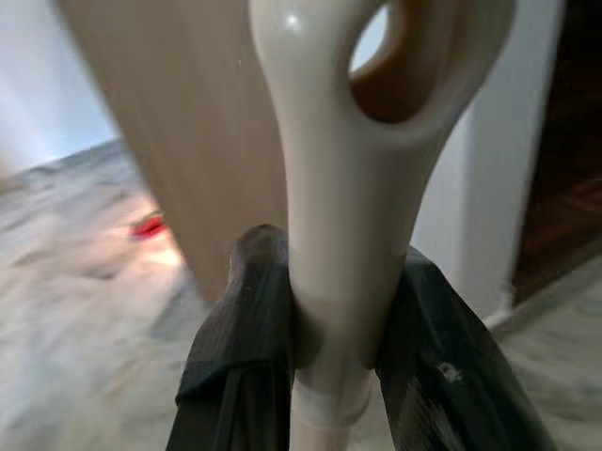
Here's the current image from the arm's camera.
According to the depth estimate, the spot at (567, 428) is 75 centimeters from the camera.
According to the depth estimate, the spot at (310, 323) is 7 centimeters from the camera.
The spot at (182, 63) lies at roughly 80 centimeters from the camera.
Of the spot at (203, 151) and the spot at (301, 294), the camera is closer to the spot at (301, 294).
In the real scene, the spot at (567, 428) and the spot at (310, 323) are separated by 93 centimeters, point to point.
